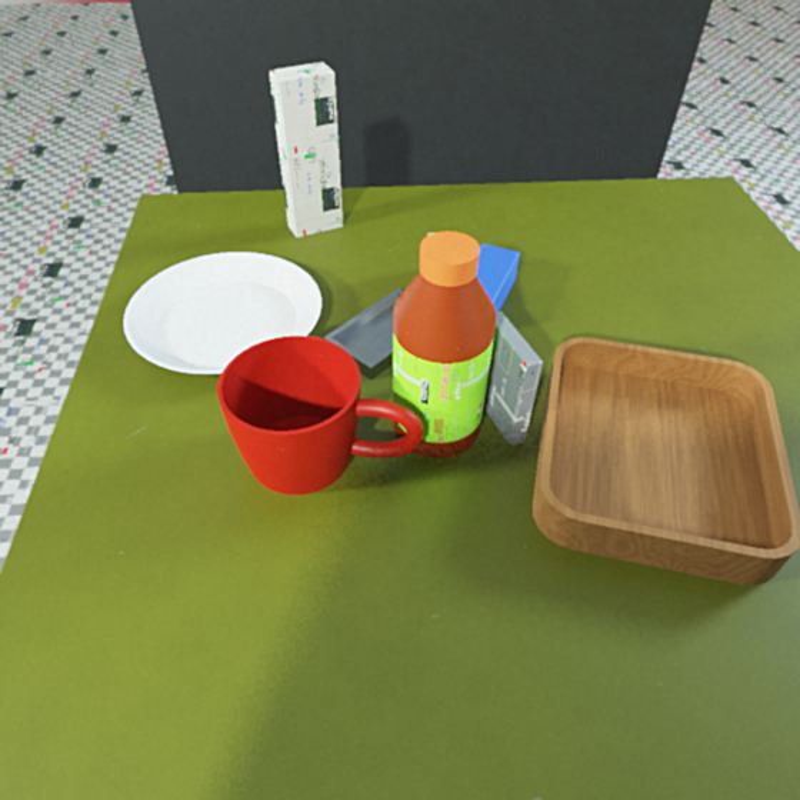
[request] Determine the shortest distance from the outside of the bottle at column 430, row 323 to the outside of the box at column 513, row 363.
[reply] 7 mm
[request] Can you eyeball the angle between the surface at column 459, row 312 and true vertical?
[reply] 30 degrees
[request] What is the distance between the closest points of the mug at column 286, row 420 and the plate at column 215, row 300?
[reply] 36 mm
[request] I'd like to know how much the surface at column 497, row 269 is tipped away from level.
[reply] 0 degrees
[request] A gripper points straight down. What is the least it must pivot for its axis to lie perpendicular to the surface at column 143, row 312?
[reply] 38 degrees
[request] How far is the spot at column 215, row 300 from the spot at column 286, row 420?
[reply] 143 mm
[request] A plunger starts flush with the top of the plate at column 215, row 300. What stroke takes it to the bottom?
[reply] 14 mm
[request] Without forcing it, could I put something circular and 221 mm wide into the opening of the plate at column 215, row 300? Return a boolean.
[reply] false
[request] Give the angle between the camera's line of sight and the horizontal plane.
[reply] 46 degrees
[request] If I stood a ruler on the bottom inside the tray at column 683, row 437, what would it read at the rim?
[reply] 23 mm
